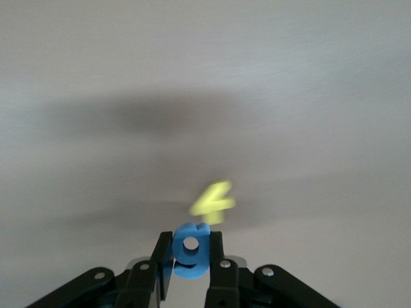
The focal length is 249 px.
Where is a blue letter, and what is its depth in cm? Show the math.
Location: (190, 250)
Opposite edges: (191, 223), (191, 278)
Span in pixels = 278 - 223 = 55 px
True span ~ 3.3 cm
Depth = focal length * true span / span in pixels = 249 * 3.3 / 55 = 14.9 cm
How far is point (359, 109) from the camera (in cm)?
18.8
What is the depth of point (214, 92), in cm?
18.6
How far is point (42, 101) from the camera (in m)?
0.188
